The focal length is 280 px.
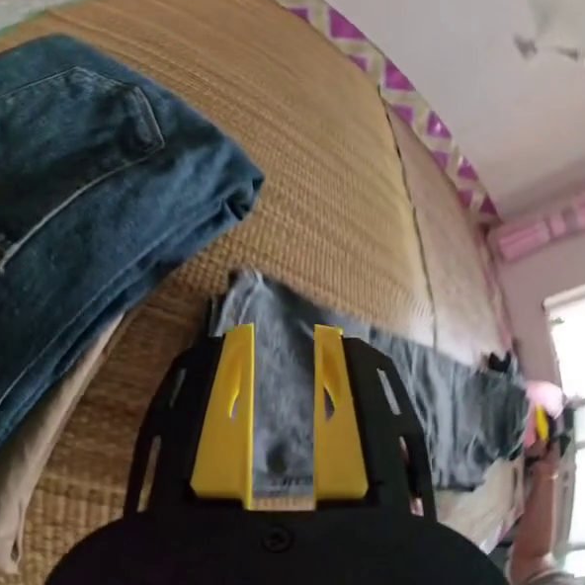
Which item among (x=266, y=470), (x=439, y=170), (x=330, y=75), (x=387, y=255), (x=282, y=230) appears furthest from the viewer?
(x=439, y=170)

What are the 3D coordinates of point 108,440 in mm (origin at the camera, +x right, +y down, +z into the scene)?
(-163, 126, 189)

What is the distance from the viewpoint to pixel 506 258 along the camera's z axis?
7.362 feet

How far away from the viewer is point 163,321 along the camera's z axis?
263 mm

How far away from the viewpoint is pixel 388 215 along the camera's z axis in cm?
74.0

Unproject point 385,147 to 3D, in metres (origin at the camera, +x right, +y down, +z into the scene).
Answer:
(0.373, -0.586, 1.015)

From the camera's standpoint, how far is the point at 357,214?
1.988 feet

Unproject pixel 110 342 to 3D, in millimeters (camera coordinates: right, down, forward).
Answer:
(-164, 41, 215)

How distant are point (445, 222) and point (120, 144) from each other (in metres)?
1.43

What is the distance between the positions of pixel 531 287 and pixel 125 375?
2952 millimetres

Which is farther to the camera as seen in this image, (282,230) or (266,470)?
(282,230)

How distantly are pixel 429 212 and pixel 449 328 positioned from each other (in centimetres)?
55.0

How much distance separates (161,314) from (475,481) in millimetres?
945

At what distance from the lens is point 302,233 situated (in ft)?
1.49

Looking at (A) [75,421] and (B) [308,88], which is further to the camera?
(B) [308,88]

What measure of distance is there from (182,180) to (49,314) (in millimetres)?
151

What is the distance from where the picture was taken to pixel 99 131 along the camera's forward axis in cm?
19.4

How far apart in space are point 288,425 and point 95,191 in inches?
11.42

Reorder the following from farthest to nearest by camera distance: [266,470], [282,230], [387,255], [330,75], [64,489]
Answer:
[330,75], [387,255], [282,230], [266,470], [64,489]

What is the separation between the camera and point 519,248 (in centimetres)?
212.6

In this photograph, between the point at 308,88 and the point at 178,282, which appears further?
the point at 308,88

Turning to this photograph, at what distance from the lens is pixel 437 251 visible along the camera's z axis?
3.218 ft

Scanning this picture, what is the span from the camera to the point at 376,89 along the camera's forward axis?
1.51 m
